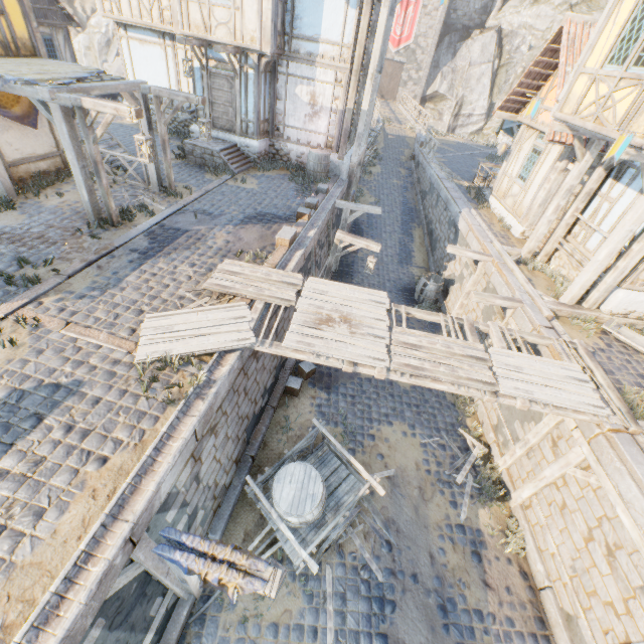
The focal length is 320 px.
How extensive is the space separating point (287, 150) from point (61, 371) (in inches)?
509

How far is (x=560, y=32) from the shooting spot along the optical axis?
412 inches

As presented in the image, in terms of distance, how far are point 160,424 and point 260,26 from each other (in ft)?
44.6

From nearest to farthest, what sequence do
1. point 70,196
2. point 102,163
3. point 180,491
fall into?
point 180,491 → point 102,163 → point 70,196

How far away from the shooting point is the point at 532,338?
7590 millimetres

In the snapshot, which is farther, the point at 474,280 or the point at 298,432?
the point at 474,280

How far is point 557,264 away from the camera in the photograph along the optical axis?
34.8ft

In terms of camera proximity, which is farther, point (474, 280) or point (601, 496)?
point (474, 280)

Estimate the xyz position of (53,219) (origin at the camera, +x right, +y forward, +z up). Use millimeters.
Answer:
(-7196, 8641, 2741)

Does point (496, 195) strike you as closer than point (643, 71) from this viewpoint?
No

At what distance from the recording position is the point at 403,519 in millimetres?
7410

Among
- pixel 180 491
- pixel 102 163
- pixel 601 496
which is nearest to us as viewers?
pixel 180 491

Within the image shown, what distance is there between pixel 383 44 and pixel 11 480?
17992 mm

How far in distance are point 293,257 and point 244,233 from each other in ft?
6.00

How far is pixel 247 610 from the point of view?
231 inches

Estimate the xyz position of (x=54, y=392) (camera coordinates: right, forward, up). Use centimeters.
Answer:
(-412, 496, -109)

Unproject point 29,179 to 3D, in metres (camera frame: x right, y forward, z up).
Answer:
(-8.75, 9.64, 4.26)

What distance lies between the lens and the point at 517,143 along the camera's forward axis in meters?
13.7

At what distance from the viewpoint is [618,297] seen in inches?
330

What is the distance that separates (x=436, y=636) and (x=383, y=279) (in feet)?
39.3

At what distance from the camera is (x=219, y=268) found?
7676mm

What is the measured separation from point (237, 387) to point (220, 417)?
0.75 m

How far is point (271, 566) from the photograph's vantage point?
400cm
